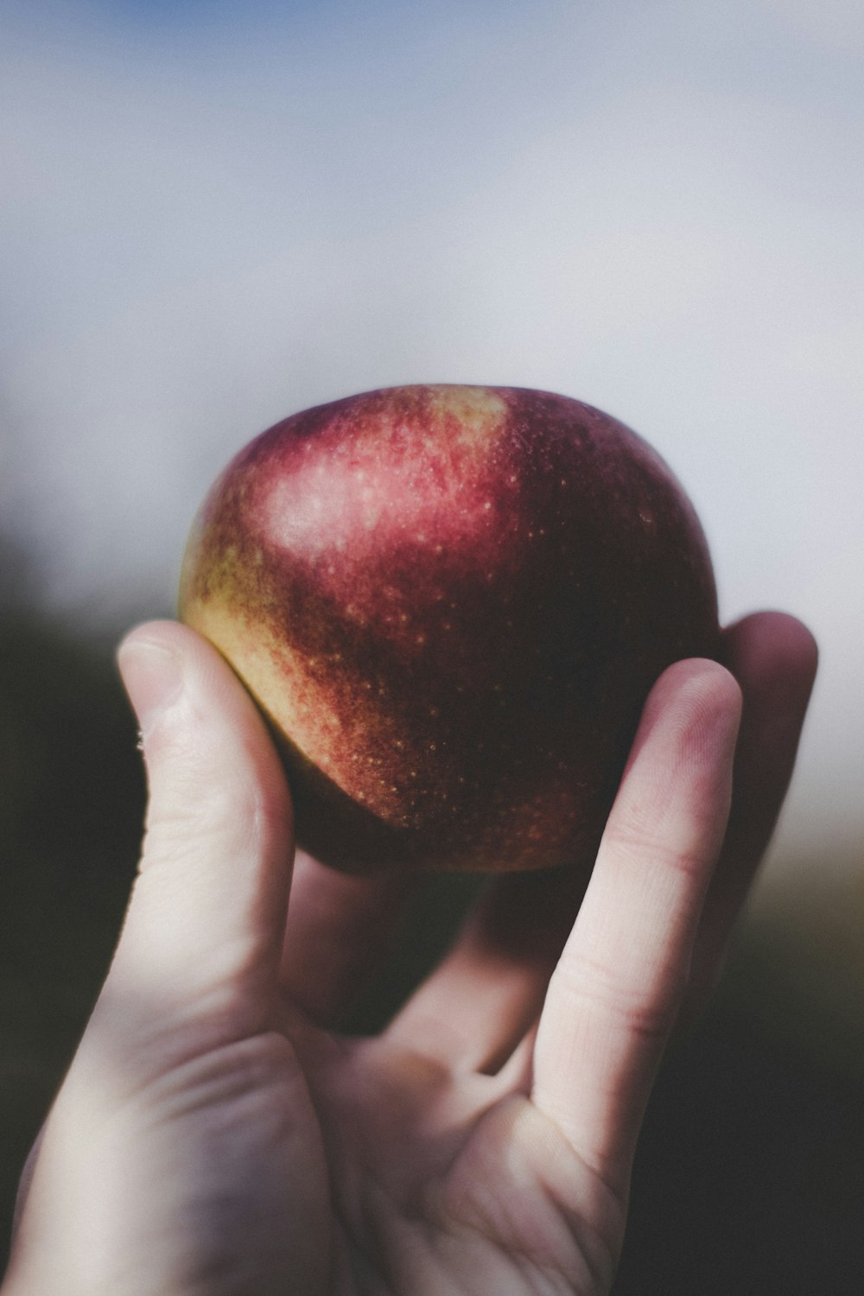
range the apple at (452, 619) to the point at (684, 739) - 0.037 meters
distance the point at (238, 722) to the point at (366, 548) - 0.031 meters
the apple at (452, 619) z-depth - 0.167 meters
distance from camera to the point at (684, 739) - 0.170 meters
